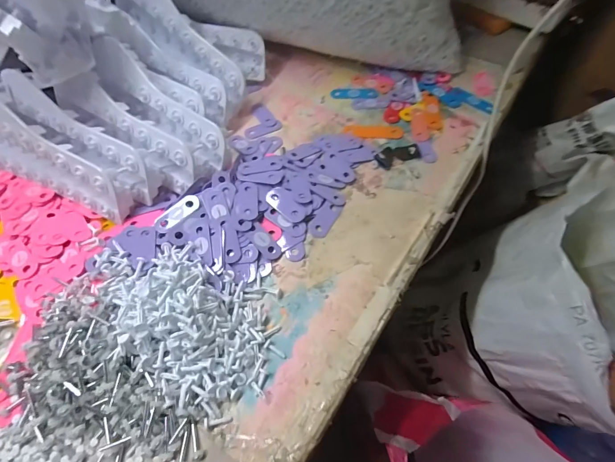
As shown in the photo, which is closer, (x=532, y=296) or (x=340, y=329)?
(x=340, y=329)

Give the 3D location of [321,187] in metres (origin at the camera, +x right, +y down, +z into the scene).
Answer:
(0.019, -0.058, 0.430)

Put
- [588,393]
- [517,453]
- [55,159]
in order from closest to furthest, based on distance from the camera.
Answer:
[55,159]
[588,393]
[517,453]

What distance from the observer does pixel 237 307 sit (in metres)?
0.343

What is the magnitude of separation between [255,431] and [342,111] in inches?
17.47

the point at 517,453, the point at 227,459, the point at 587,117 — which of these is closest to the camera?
the point at 227,459

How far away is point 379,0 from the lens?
444 mm

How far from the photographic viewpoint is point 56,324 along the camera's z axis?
0.307m

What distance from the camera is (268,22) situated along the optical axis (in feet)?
1.616

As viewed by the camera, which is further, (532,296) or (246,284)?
(532,296)

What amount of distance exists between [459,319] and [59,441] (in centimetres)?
59.1

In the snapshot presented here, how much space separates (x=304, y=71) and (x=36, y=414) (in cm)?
57.5

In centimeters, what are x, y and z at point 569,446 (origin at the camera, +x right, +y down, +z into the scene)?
(54.0, 44.4, 67.5)

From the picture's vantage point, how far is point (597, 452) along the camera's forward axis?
65.4 centimetres

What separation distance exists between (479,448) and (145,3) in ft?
2.890

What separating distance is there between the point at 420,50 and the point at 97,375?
23.31 inches

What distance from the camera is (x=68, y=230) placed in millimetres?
383

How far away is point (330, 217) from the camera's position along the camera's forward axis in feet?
1.351

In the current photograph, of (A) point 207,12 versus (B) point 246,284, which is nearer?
(B) point 246,284

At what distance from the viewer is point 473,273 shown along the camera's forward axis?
0.652 metres

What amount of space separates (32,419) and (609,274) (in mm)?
854

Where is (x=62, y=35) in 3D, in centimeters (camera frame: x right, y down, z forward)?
(-27.4, -21.8, 36.6)

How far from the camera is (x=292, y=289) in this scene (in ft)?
1.201
